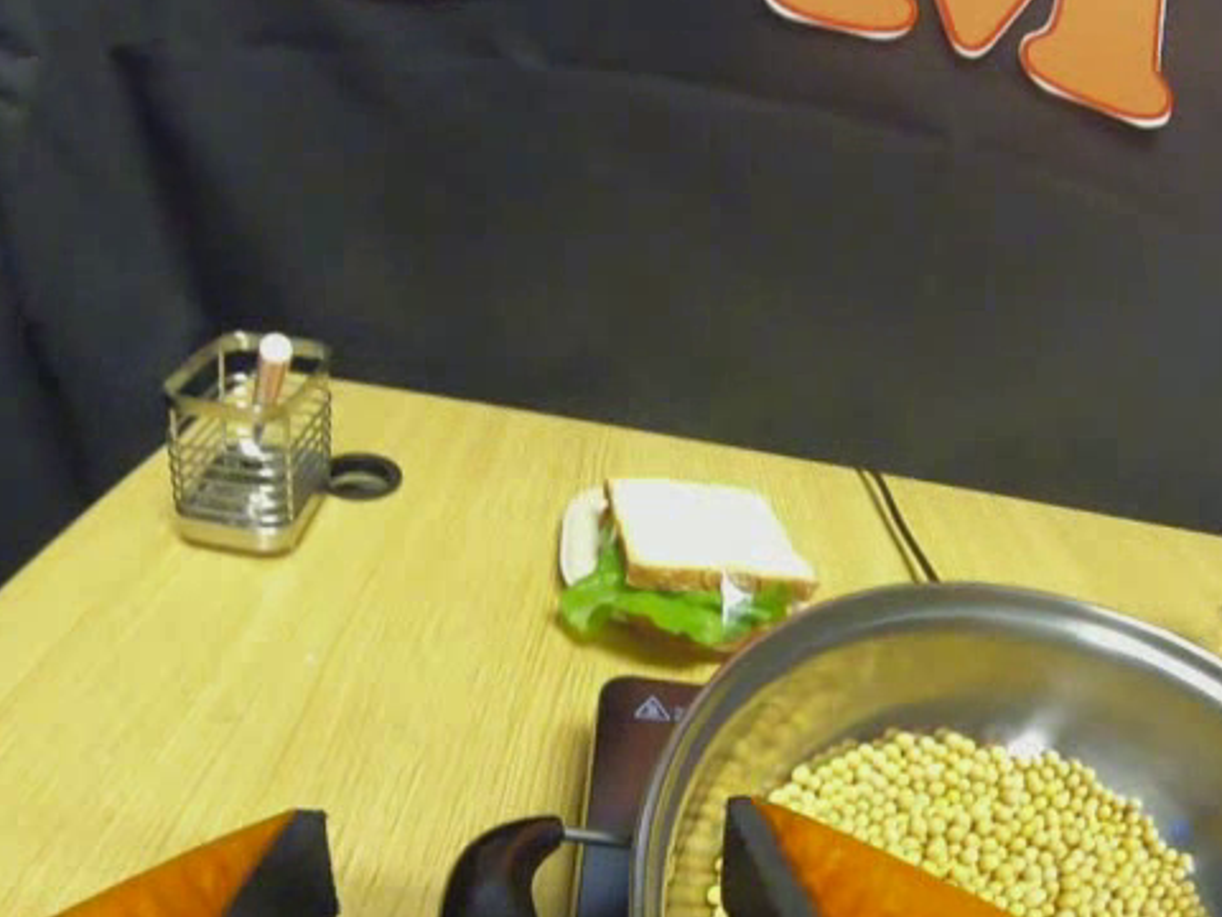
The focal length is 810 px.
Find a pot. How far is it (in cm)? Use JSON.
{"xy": [1009, 666], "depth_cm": 24.2}
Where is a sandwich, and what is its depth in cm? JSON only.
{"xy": [681, 564], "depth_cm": 38.7}
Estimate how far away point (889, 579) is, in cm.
44.8
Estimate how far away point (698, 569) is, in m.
0.386
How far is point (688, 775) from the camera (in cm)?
17.1
